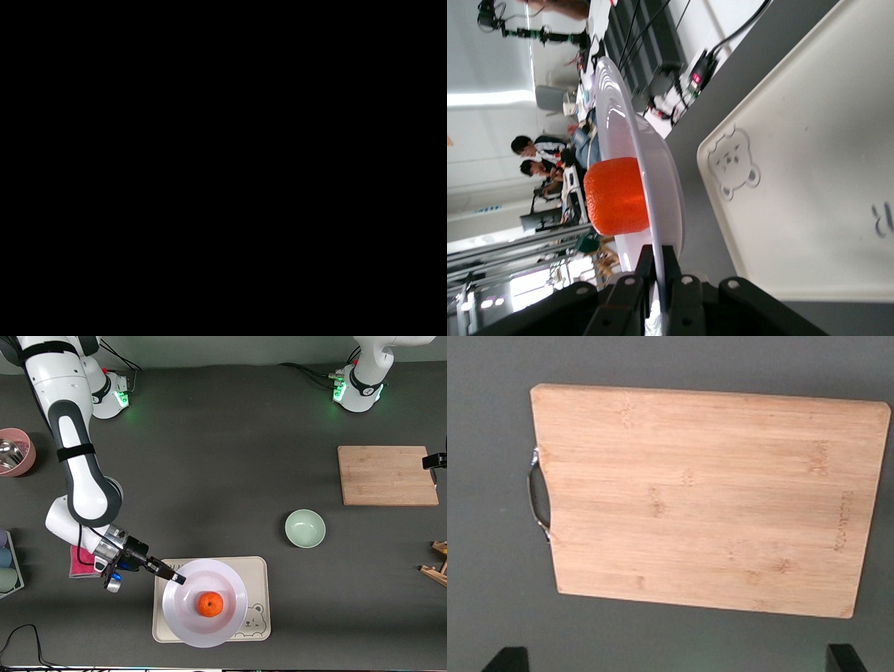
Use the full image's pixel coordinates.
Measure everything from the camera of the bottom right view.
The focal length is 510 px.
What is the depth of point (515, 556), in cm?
57.3
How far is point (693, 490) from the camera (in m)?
0.500
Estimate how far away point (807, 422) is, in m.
0.459
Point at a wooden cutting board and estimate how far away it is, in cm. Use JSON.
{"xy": [708, 500], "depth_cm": 50.4}
